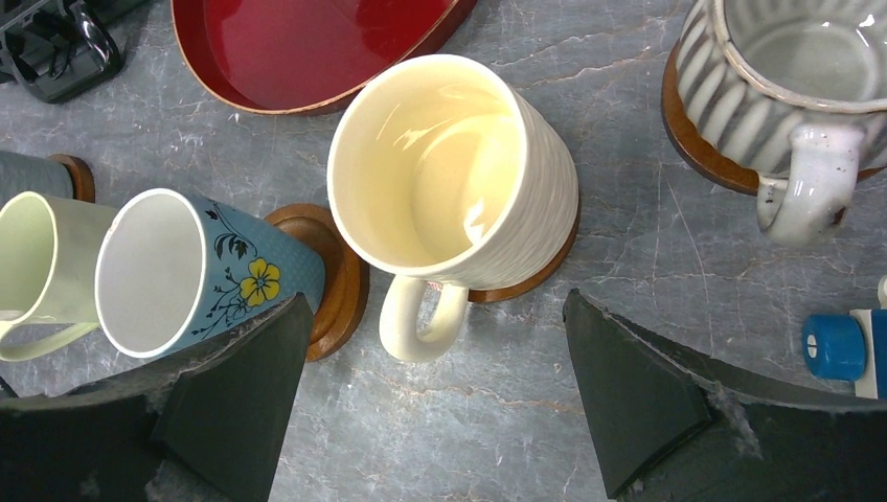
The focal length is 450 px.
tool tip to the cream mug located at 454,185 (centimeters) ... 12
tool tip to the blue mug located at 174,274 (centimeters) ... 18
tool tip to the pale green mug located at 44,240 (centimeters) ... 33
